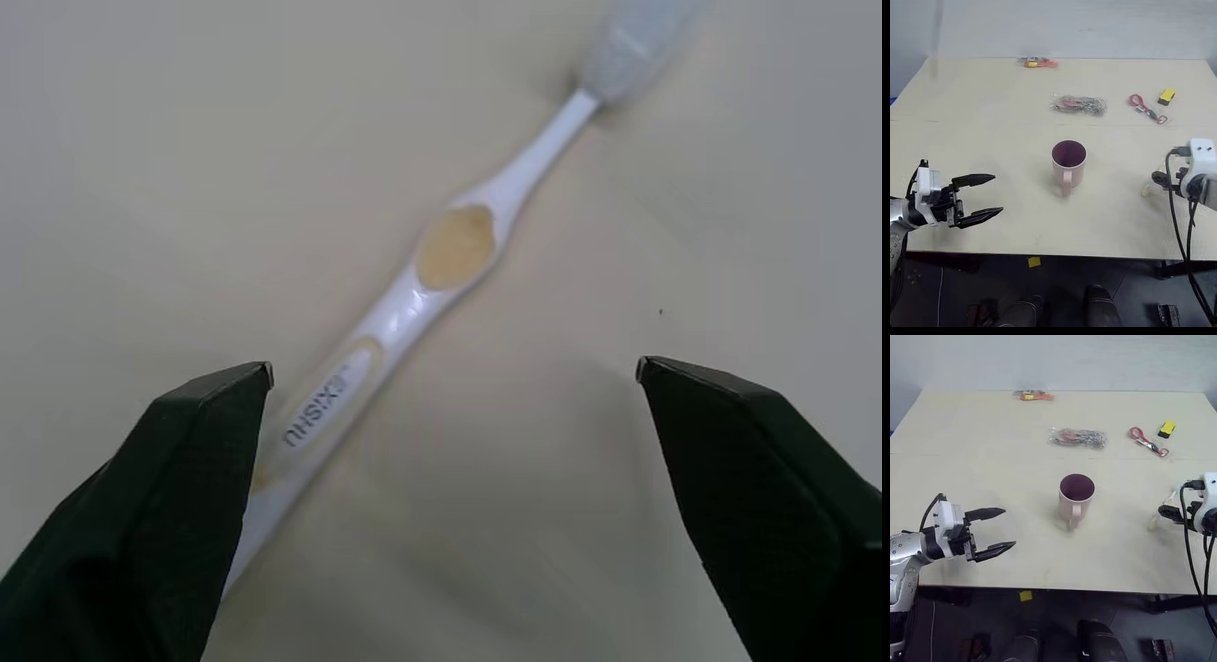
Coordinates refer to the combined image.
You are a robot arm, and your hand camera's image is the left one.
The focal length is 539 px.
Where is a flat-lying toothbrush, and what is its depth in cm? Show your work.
Location: (429, 283)
Edges: (413, 255), (462, 296)
Span in pixels = sqrt((462 - 413)^2 + (296 - 255)^2) = 64 px
Real span ≈ 1.4 cm
Distance = focal length * real span / span in pixels = 539 * 1.4 / 64 = 11.8 cm
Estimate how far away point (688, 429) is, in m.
0.085
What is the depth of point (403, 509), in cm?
10.6
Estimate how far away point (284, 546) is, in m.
0.105
